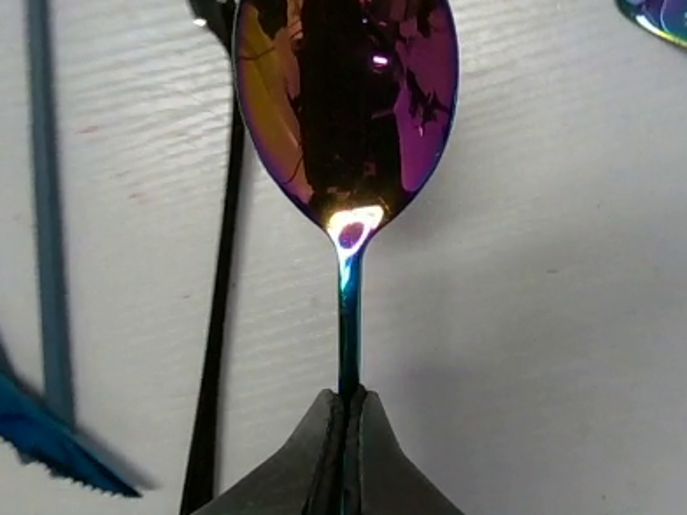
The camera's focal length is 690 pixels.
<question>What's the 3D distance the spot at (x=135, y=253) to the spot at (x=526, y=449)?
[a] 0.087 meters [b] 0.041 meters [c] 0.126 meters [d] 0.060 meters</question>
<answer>c</answer>
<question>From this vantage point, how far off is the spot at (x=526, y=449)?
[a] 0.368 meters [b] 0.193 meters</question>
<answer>b</answer>
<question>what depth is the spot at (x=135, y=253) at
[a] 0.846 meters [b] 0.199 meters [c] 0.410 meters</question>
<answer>b</answer>
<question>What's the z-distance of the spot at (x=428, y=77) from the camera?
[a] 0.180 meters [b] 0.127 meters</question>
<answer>b</answer>
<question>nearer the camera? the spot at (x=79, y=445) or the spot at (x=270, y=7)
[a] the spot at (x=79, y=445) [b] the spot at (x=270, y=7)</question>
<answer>b</answer>
